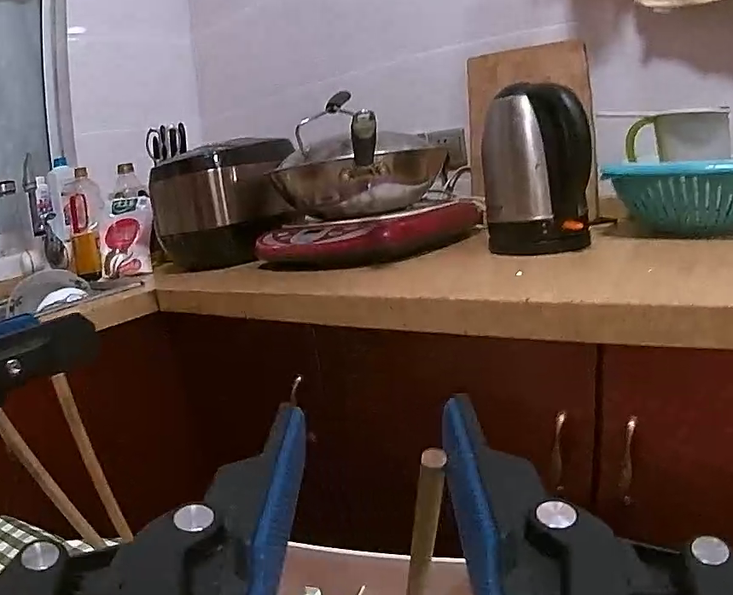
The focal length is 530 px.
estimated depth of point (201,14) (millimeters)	1439
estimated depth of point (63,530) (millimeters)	688
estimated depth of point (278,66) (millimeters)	1304
